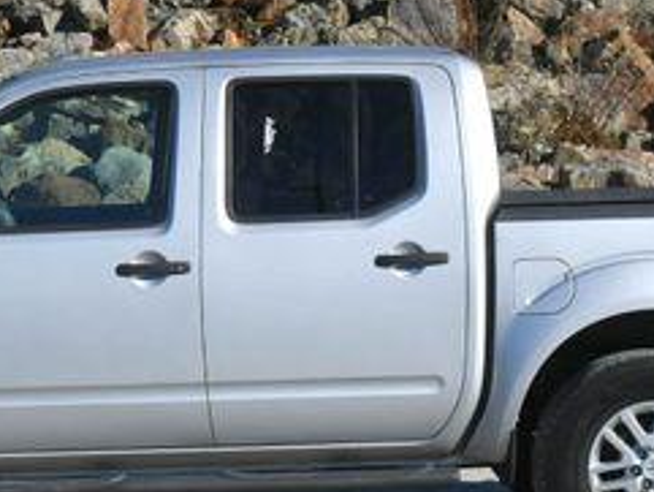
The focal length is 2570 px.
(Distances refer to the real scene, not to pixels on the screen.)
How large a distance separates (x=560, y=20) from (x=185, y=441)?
1314 cm

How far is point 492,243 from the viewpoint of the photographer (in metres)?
8.65

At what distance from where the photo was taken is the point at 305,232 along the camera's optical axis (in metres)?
8.60

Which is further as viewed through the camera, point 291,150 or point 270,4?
point 270,4

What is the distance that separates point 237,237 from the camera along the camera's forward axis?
8.57m

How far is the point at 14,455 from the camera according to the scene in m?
8.61

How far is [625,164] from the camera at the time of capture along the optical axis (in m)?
17.2

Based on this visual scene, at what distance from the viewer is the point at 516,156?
17.7 metres

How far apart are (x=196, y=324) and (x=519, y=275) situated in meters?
1.10

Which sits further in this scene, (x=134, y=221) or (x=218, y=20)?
(x=218, y=20)

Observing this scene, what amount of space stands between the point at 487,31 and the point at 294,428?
1275 centimetres

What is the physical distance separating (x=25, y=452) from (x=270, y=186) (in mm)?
1218

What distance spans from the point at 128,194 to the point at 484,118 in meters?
1.25

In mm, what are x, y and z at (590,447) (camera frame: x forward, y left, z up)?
(8619, -877, -670)

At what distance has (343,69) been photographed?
884 centimetres

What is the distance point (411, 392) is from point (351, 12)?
13080 mm

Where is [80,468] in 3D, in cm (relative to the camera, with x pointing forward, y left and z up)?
(863, 83, -75)

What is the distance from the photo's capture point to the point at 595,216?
871 cm

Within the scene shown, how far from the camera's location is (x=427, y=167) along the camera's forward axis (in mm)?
8696

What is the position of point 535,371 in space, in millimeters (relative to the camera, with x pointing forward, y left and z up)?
(8632, -698, -417)
